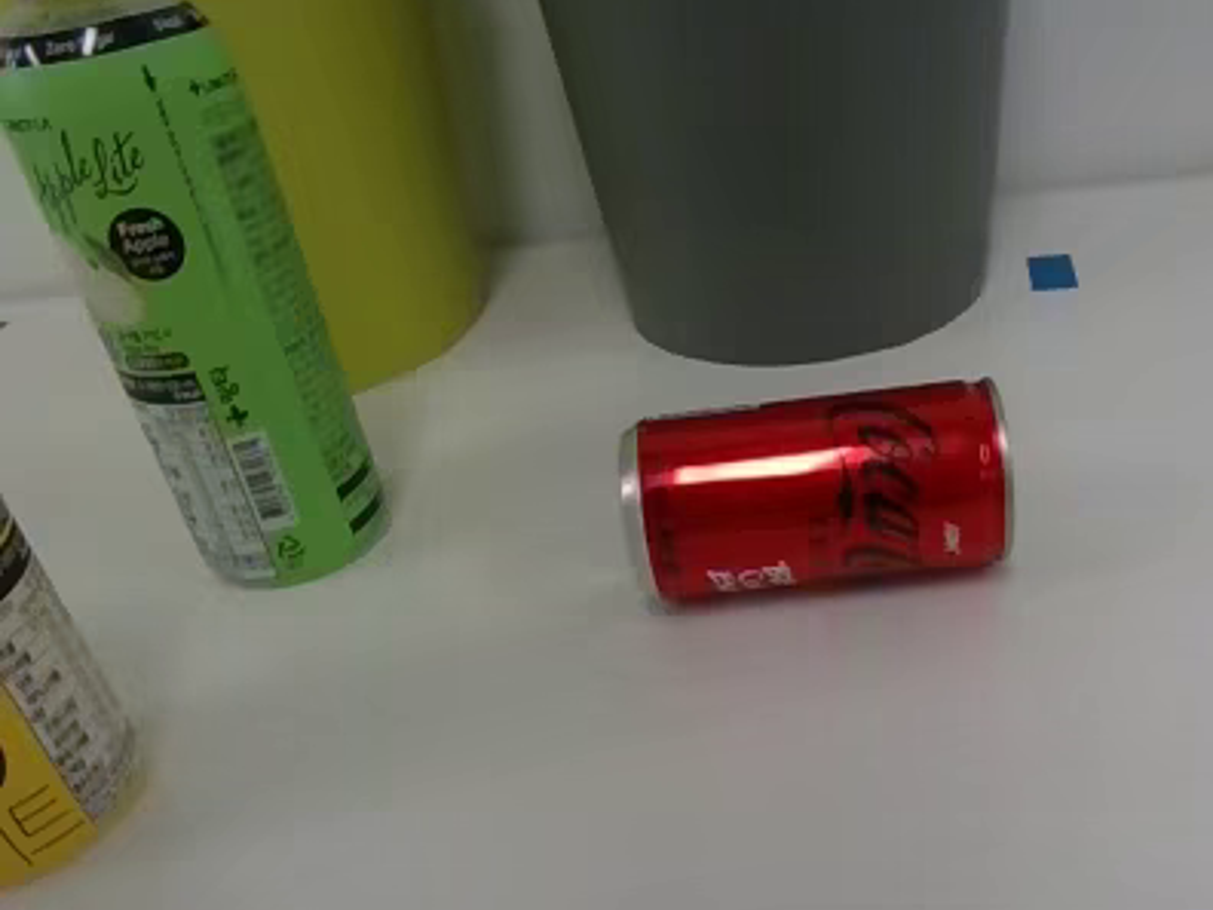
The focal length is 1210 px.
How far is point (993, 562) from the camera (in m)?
0.351
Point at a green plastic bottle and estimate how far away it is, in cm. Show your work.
Location: (194, 265)
Edges: (68, 257), (270, 161)
Size in pixels = sqrt((270 - 68)**2 + (257 - 161)**2) = 224 px
Real size ~ 6.1 cm
Depth = focal length * real size / size in pixels = 1210 * 6.1 / 224 = 33.0 cm
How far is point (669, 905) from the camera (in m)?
0.266
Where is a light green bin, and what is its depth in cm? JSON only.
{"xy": [280, 1], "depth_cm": 41.3}
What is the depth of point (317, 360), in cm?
36.6
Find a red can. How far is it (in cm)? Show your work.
Location: (813, 491)
Edges: (638, 515), (1009, 471)
Size in pixels = sqrt((1009 - 638)**2 + (515 - 471)**2) = 374 px
Real size ~ 10.0 cm
Depth = focal length * real size / size in pixels = 1210 * 10.0 / 374 = 32.4 cm
